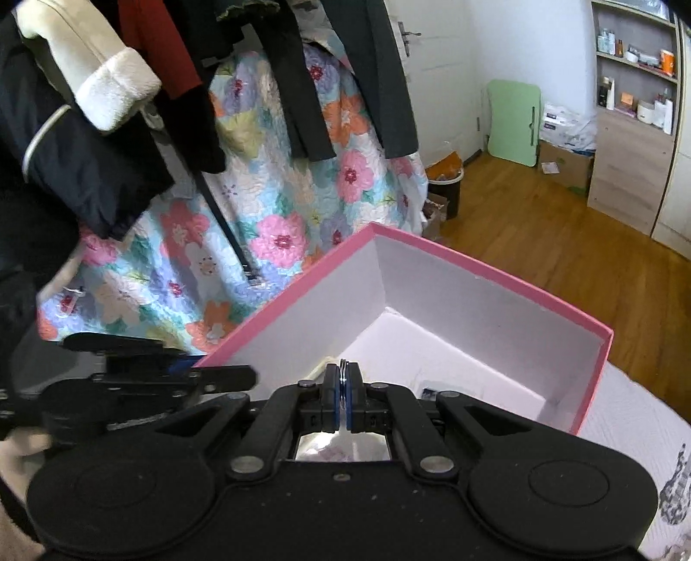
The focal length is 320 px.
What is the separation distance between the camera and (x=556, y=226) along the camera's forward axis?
53.97 inches

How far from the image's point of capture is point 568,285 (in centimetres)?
113.0

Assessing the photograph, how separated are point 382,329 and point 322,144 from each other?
65.3 cm

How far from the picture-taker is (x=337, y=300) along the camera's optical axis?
274 millimetres

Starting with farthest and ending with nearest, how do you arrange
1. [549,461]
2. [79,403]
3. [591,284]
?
[591,284] > [79,403] > [549,461]

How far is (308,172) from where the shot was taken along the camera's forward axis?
33.85 inches

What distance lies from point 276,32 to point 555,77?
67.60 inches

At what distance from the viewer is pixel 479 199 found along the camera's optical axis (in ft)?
5.431

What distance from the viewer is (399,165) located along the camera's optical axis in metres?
1.017

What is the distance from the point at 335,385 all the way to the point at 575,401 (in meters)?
0.166

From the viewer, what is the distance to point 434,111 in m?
1.559

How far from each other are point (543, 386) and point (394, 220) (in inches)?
35.58

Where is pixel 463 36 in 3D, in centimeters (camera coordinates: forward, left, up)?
(139.1, -75.0, 163.8)

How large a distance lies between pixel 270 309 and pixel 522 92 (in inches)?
86.39

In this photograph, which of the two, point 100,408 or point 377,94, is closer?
point 100,408

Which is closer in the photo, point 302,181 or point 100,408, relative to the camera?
point 100,408

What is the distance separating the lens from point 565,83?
1224 mm

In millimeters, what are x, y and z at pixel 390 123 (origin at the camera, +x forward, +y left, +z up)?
(672, -112, 417)

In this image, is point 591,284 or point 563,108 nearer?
point 591,284

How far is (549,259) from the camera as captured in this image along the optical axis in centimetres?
124.4

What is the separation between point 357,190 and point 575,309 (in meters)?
0.901

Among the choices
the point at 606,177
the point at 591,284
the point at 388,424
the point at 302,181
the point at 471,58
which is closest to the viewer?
the point at 388,424

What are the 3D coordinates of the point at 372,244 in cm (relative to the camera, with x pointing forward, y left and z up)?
(27.3, -2.6, 4.7)
